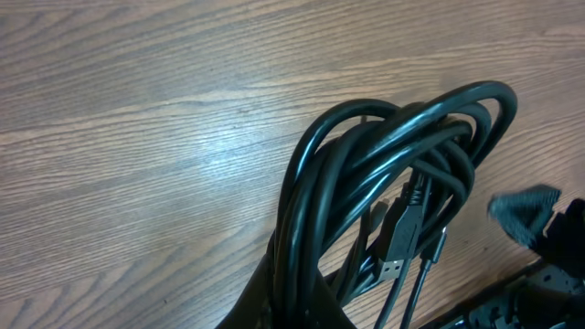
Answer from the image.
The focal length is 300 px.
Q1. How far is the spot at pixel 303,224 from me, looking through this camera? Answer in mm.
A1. About 73mm

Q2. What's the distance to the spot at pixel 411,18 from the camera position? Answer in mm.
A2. About 466mm

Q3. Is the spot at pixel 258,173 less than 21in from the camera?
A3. Yes

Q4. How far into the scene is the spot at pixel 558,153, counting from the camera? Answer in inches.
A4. About 20.6in

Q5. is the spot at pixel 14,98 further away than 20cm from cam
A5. Yes

